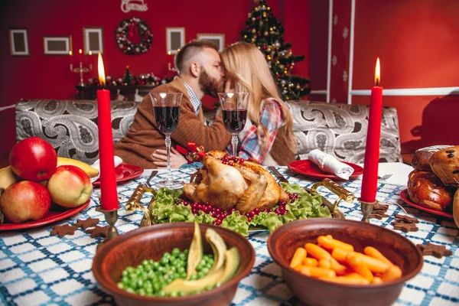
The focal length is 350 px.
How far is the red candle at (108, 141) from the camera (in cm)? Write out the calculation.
Edges: (101, 54), (109, 211)
Real size ≈ 30.5 cm
Apparent size = √((109 - 101)² + (211 - 54)²) = 157 px
Distance from the camera = focal length · real size / apparent size = 350 · 30.5 / 157 = 68.0 cm
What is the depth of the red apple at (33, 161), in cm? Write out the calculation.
Edges: (9, 159), (57, 159)
Real size ≈ 12.4 cm
Apparent size = 57 - 9 = 48 px
Distance from the camera = focal length · real size / apparent size = 350 · 12.4 / 48 = 90.4 cm
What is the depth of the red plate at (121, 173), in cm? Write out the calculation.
Edges: (92, 184), (142, 168)
Real size ≈ 21.3 cm
Apparent size = √((142 - 92)² + (184 - 168)²) = 52 px
Distance from the camera = focal length · real size / apparent size = 350 · 21.3 / 52 = 143.4 cm
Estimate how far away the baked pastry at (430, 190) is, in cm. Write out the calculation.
Edges: (407, 192), (453, 192)
Real size ≈ 12.8 cm
Apparent size = 453 - 407 = 46 px
Distance from the camera = focal length · real size / apparent size = 350 · 12.8 / 46 = 97.4 cm
